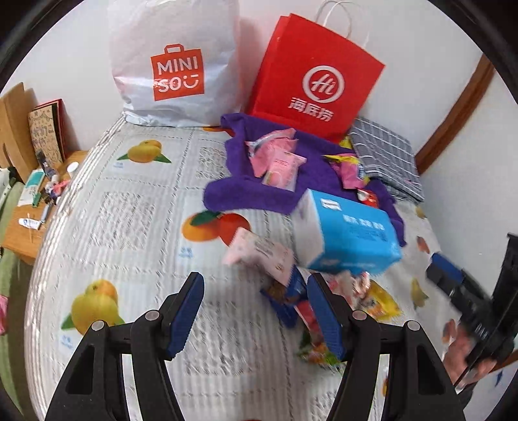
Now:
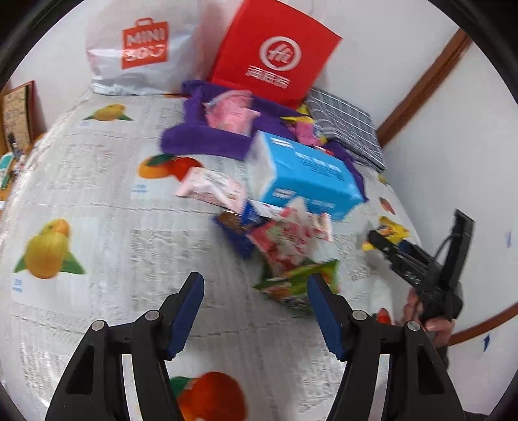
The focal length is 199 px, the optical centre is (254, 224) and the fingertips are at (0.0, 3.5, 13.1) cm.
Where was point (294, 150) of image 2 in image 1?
[342, 212]
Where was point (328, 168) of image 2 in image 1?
[373, 229]
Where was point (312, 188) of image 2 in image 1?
[358, 256]
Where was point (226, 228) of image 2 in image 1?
[273, 300]
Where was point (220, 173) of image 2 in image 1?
[267, 239]
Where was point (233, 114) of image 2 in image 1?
[278, 161]
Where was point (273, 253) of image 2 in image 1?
[315, 325]
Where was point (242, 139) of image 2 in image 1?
[289, 195]
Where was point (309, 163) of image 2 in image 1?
[356, 228]
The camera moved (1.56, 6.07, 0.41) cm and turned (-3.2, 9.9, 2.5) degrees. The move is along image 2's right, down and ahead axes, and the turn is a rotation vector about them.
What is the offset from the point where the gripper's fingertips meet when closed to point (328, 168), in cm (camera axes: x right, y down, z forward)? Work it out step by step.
In image 1: (373, 229)
Lens distortion: too large to triangulate
Depth by eye ≈ 24.4 cm
Right of the camera ≈ 9.8 cm
Down from the camera ≈ -7.4 cm
Offset = (right, down, depth) − fingertips = (9.8, -7.4, 24.4) − (0.0, 3.5, 13.1) = (9.8, -10.9, 11.3) cm
Between the fingers? no
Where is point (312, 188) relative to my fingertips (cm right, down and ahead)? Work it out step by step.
In image 1: (358, 256)
Lens distortion: too large to triangulate
Depth by eye ≈ 21.9 cm
Right of the camera ≈ 6.7 cm
Down from the camera ≈ -4.1 cm
Offset = (right, down, depth) − fingertips = (6.7, -4.1, 21.9) − (0.0, 3.5, 13.1) = (6.7, -7.6, 8.8) cm
Between the fingers? no
